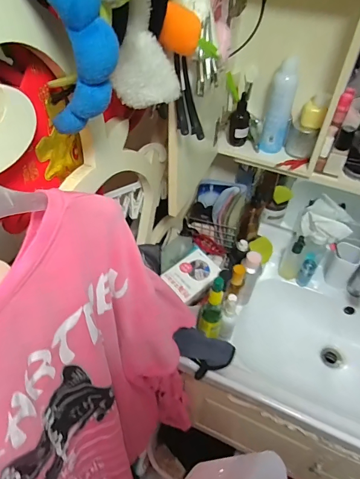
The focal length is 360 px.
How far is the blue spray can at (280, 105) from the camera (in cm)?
76.5
